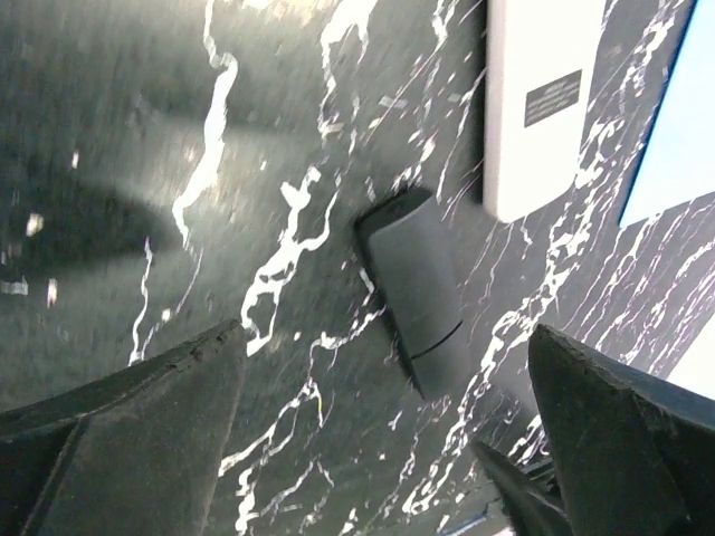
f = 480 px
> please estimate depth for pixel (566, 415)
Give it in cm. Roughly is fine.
Approximately 11 cm.
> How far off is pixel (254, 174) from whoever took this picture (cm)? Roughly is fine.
Approximately 17 cm.
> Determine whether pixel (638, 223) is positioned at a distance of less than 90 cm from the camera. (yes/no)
Yes.
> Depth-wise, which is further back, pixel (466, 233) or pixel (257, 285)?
Pixel (466, 233).
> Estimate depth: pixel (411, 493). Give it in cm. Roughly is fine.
Approximately 39 cm.
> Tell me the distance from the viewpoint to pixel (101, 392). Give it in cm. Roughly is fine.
Approximately 9 cm.
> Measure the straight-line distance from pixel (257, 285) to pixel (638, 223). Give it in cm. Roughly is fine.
Approximately 31 cm.
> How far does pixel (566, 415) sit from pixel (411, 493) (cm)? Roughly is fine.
Approximately 31 cm.
